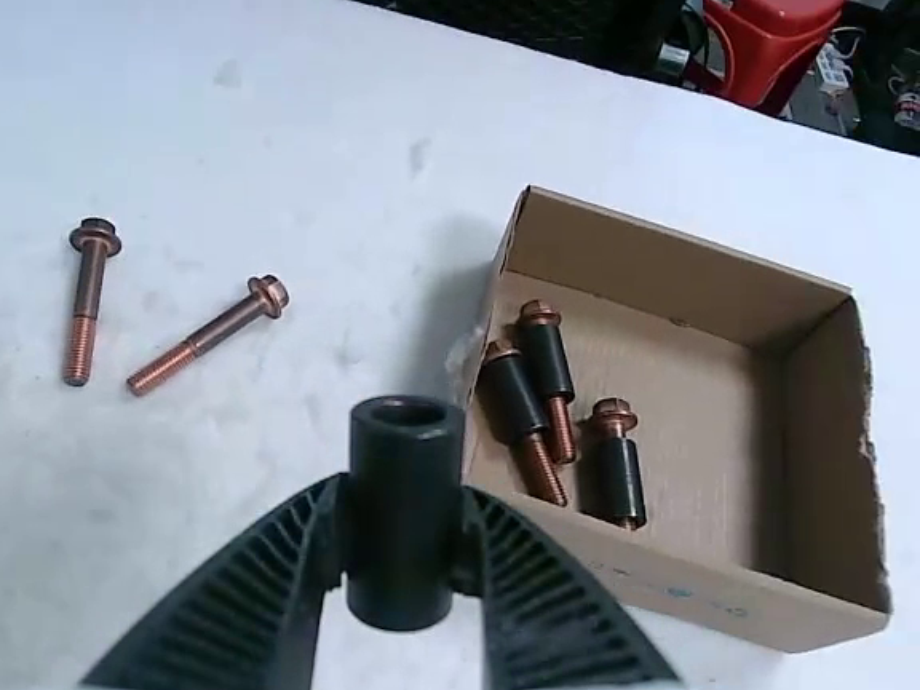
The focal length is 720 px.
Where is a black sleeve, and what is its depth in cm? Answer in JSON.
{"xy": [404, 479], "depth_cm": 12.2}
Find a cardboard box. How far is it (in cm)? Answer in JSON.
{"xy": [816, 432], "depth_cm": 30.9}
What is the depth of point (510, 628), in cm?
9.4
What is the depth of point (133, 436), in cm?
27.3
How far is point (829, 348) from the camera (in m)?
0.319
